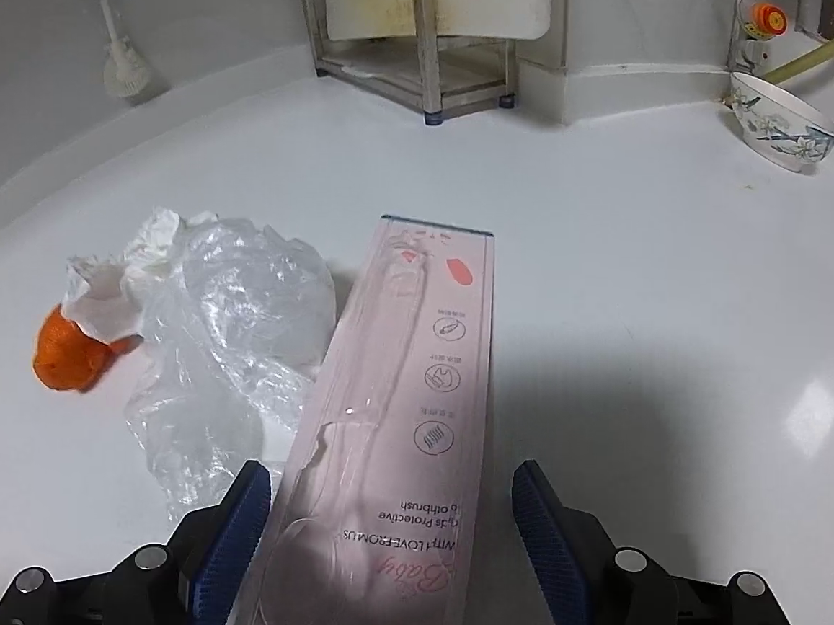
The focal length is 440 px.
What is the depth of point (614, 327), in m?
0.159
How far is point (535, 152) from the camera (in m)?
0.247
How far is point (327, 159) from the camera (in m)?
0.263
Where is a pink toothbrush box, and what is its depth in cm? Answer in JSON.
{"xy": [404, 424], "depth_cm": 13.1}
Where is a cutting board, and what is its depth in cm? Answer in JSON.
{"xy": [404, 22], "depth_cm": 24.4}
